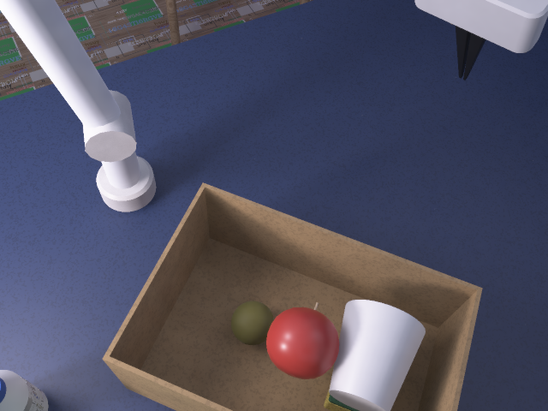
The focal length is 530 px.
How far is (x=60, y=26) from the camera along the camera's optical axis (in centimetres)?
44.5

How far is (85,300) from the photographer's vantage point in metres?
0.613

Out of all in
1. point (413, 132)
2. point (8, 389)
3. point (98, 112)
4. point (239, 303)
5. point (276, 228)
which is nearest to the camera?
point (8, 389)

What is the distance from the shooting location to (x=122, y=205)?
25.79 inches

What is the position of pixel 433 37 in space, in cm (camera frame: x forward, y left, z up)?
(87.4, -26.2, 27.6)

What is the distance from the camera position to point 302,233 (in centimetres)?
55.9

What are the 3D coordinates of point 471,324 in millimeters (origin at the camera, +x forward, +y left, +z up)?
(500, -185, -111)

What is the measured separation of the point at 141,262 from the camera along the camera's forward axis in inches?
25.22

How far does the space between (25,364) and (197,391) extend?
7.40 inches

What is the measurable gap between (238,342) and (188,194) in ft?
0.674

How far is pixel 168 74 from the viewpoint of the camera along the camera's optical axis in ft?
2.614

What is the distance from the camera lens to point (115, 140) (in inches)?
21.97

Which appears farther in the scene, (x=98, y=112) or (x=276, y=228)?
(x=276, y=228)

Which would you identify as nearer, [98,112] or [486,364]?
[98,112]

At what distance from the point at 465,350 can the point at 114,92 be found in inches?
17.29

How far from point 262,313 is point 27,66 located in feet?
4.759

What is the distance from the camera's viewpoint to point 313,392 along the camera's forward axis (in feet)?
1.879
